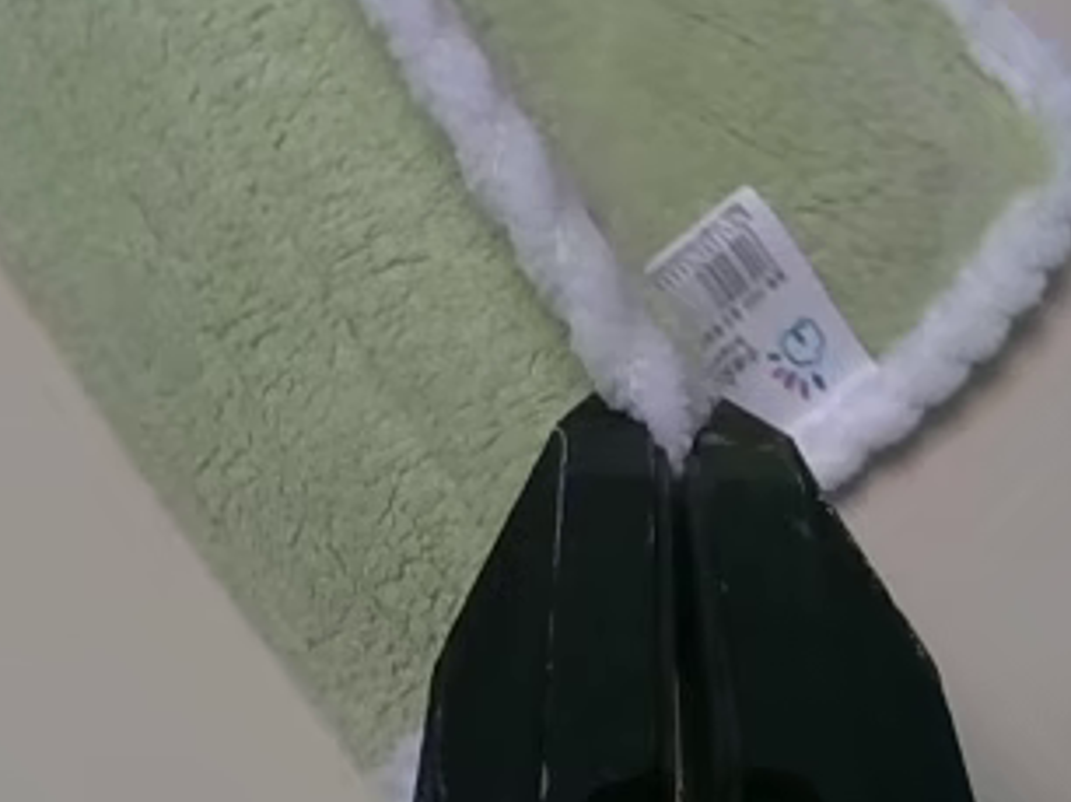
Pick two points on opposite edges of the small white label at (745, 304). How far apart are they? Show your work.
True size ≈ 2.7 cm
Opposite edges: (694, 226), (813, 408)
Size in the image = √((813 − 694)² + (408 − 226)²) = 217 px
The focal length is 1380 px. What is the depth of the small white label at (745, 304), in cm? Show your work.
Distance = focal length × true size / size in the image = 1380 × 2.7 / 217 = 17.2 cm
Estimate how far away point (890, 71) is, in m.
0.175
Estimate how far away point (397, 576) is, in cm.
15.2
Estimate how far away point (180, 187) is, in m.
0.171
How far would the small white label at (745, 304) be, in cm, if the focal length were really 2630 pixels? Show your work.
Distance = focal length × true size / size in the image = 2630 × 2.7 / 217 = 32.7 cm
